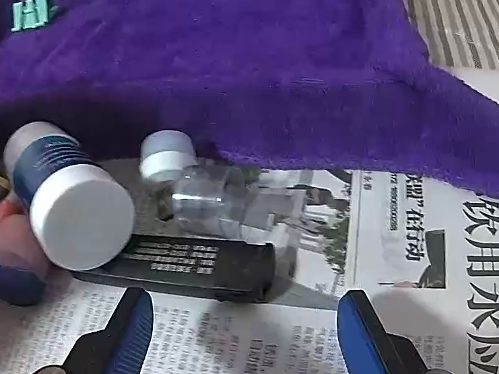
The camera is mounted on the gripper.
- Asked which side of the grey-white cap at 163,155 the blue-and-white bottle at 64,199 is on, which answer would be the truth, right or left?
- left
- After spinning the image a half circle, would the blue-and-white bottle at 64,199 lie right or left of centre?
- right
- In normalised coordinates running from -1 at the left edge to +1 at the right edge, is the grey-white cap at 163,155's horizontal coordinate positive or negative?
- negative
